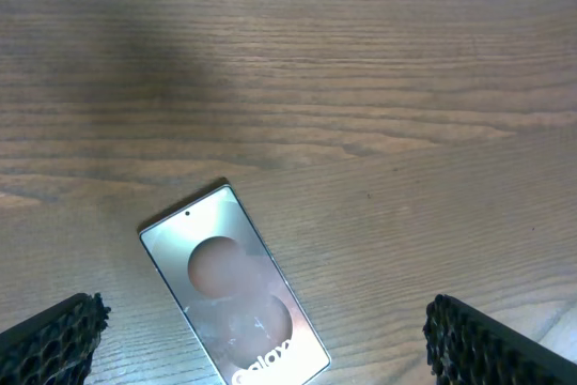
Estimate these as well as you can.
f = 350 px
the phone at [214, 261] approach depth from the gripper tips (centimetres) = 13.7
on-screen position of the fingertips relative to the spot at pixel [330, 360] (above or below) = above
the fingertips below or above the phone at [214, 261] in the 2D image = below
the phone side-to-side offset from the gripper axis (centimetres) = left by 3.7
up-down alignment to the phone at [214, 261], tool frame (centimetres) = down by 8.6
